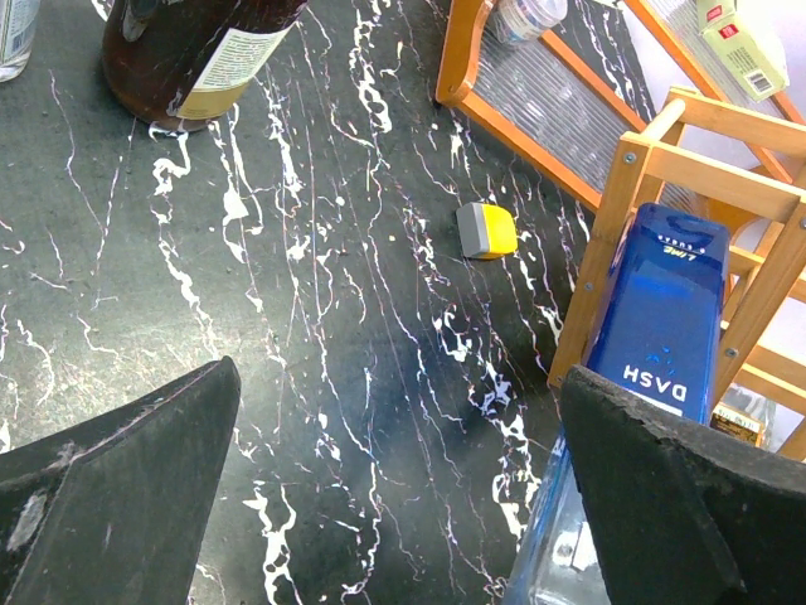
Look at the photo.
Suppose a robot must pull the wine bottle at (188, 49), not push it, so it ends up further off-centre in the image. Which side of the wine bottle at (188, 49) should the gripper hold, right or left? left
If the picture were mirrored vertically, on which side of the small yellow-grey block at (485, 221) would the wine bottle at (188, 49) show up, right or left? left
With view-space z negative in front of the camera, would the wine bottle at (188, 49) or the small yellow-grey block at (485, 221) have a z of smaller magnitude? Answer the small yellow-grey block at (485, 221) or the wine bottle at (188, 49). the wine bottle
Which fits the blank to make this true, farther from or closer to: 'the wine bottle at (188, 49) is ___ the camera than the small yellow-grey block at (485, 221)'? closer to
